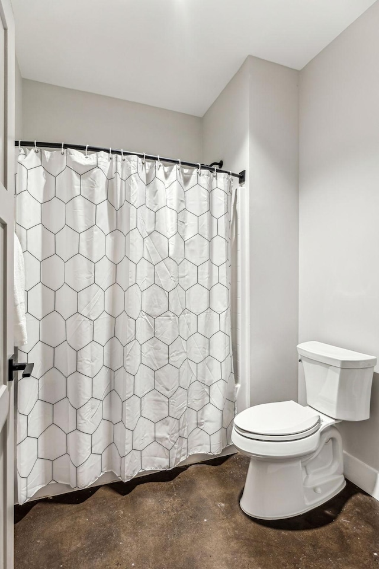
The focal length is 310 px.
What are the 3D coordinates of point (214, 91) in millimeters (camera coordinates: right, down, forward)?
(179, -1401, 2275)

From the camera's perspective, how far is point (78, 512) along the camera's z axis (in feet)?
4.94

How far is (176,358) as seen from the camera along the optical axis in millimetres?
1831

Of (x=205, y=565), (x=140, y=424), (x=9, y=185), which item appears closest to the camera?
(x=9, y=185)

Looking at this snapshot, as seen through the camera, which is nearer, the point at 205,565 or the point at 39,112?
the point at 205,565

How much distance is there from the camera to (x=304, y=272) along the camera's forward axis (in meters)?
2.06

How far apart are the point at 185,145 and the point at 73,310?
1655 millimetres

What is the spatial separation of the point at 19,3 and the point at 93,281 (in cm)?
145

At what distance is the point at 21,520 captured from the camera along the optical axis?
4.75 ft

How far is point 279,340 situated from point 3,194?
1732 millimetres

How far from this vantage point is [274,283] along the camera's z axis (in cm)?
203

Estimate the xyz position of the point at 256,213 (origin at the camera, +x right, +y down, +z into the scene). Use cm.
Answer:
(42, -45, 198)

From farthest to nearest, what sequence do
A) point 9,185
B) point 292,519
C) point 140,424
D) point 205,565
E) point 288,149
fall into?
point 288,149 > point 140,424 > point 292,519 > point 205,565 > point 9,185

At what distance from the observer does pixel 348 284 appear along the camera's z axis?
174 centimetres

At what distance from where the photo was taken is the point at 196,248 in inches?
74.9

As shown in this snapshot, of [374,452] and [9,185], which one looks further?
[374,452]

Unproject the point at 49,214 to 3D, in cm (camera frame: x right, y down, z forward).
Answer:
(-71, -35, 159)

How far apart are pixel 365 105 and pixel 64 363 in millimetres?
2069

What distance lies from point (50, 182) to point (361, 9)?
6.02 feet

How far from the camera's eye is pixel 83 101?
7.32ft

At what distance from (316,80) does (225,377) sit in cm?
194

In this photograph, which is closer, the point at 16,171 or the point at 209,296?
the point at 16,171

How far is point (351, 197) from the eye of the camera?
5.66 feet
